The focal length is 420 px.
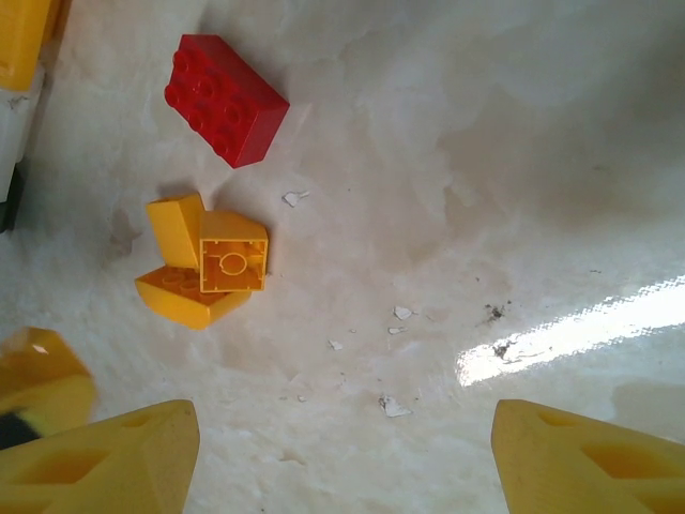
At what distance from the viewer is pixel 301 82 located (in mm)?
171

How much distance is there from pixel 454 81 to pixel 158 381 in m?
0.327

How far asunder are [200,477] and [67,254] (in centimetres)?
22.8

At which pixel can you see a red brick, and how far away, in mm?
(226, 99), 169 mm

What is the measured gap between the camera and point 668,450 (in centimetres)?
6.7

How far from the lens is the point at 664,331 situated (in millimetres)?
134

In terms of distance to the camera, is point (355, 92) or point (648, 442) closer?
point (648, 442)

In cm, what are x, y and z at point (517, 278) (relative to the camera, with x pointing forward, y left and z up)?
(15.4, -6.4, -0.6)

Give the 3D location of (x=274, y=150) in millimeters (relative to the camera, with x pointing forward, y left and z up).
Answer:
(192, 31, 51)

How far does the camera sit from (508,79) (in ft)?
0.429

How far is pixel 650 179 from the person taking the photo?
0.398ft

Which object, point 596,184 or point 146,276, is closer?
point 596,184

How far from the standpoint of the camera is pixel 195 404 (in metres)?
0.330

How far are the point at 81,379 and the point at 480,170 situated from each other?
0.661 feet

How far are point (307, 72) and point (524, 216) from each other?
0.329 feet

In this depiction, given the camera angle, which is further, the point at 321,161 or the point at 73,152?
the point at 73,152

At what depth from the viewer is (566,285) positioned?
0.145 metres

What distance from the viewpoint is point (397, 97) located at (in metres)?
0.152
